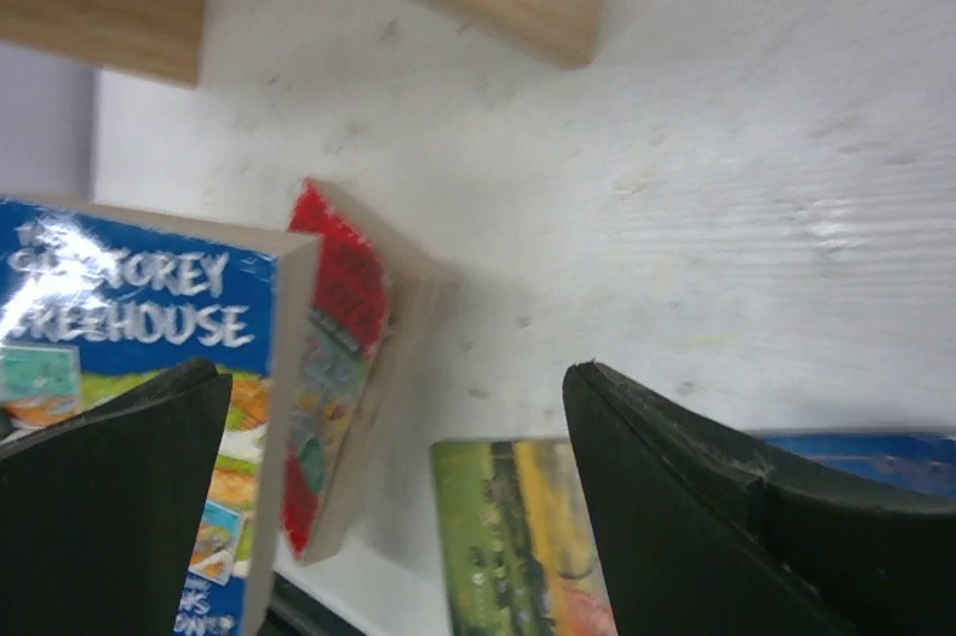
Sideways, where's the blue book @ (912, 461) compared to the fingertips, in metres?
0.154 metres to the right
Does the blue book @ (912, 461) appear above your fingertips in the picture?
no
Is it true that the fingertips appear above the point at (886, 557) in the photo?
yes
